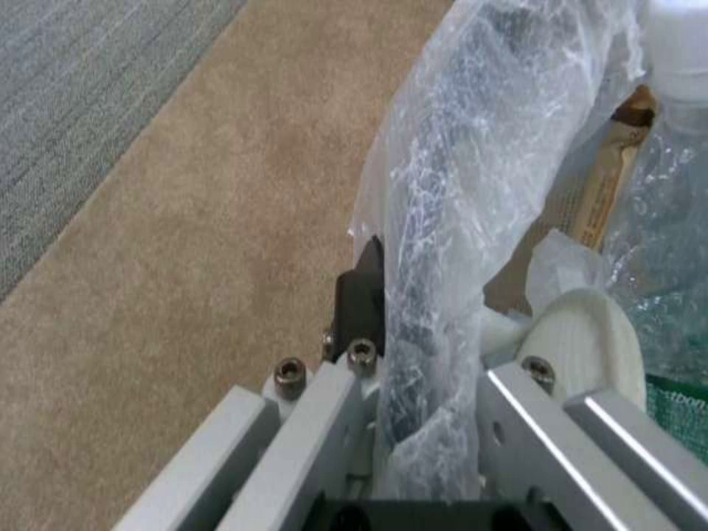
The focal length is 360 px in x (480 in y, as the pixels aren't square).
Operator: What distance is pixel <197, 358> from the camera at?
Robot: 40.6 centimeters
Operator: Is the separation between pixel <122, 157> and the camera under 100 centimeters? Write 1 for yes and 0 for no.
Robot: 1
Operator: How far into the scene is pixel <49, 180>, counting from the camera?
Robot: 48.7 centimeters
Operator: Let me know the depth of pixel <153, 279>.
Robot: 44.1 centimeters
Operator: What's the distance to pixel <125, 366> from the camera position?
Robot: 39.1 centimeters
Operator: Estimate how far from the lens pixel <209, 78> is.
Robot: 61.7 centimeters
